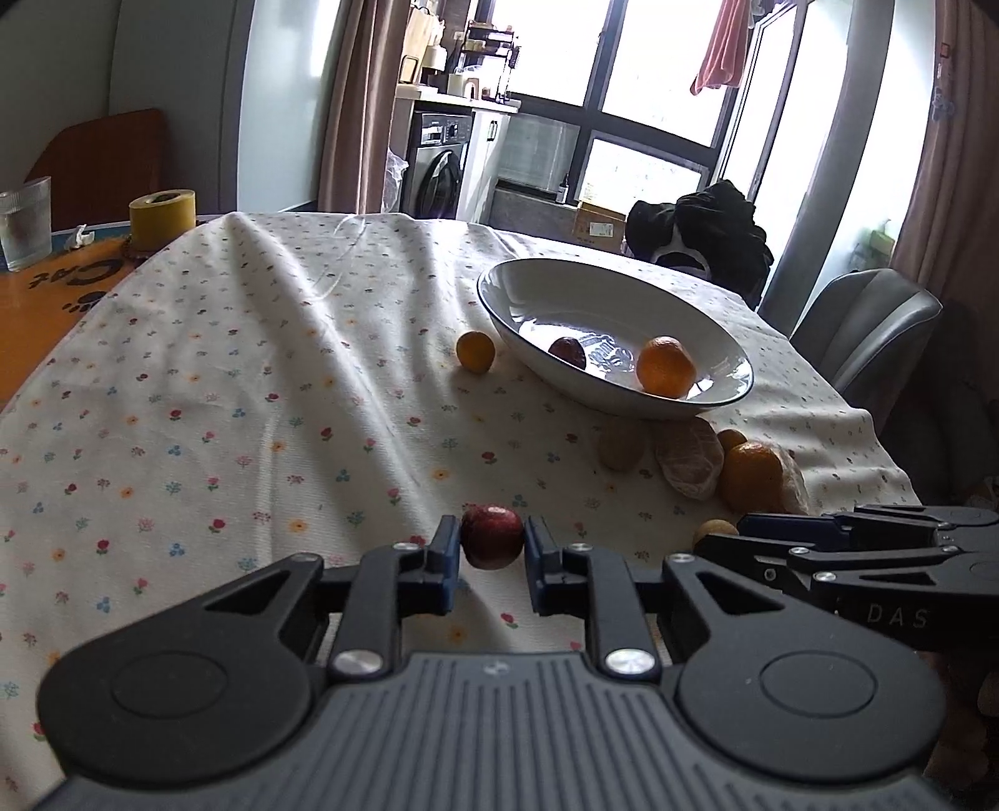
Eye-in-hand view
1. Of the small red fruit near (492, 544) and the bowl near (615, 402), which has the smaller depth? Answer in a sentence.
The closer one is the small red fruit.
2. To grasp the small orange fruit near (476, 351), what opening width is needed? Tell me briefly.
Roughly 26 millimetres.
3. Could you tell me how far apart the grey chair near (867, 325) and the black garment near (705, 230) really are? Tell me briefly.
roughly 531 millimetres
